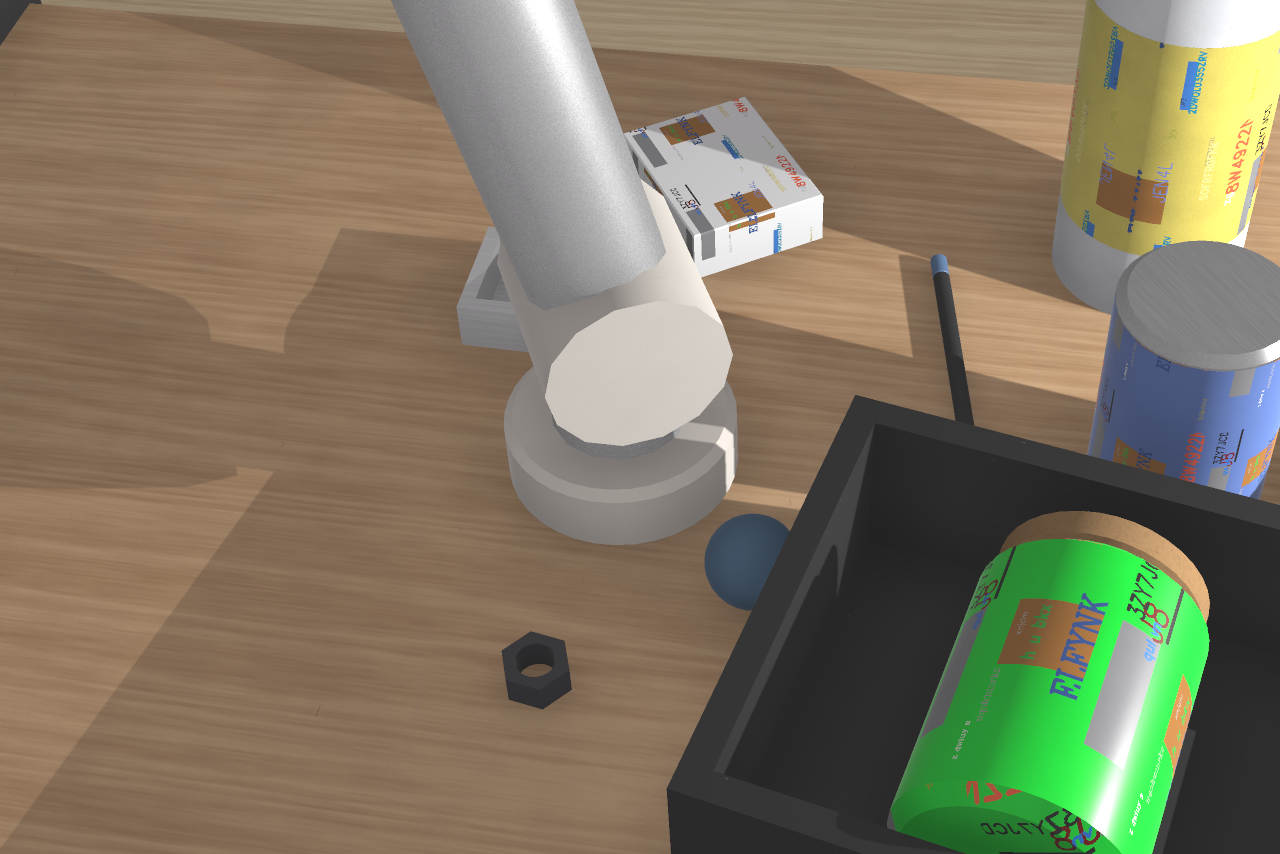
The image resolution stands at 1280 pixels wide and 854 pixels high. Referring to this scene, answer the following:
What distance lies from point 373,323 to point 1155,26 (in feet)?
1.260

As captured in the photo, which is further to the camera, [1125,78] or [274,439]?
[274,439]

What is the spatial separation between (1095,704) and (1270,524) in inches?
4.78

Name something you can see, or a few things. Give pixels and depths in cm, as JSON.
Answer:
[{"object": "pen", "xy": [951, 340], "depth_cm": 91.0}, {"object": "box", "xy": [728, 185], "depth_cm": 96.3}]

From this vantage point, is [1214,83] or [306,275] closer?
[1214,83]

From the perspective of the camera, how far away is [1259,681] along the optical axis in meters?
0.778

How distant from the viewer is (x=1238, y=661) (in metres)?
0.785

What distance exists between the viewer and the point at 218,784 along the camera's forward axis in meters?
0.771

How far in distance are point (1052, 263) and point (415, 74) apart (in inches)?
14.43

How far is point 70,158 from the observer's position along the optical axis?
1048 mm

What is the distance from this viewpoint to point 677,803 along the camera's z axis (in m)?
0.676

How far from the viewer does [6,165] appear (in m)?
1.046

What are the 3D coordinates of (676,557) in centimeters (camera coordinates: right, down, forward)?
(1.6, 5.5, 83.9)

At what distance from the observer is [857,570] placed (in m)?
0.826

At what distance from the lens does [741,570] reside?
2.594 feet

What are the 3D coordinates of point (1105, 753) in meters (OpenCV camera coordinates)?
(0.156, 0.109, 0.661)

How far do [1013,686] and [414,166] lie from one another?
1.591 feet
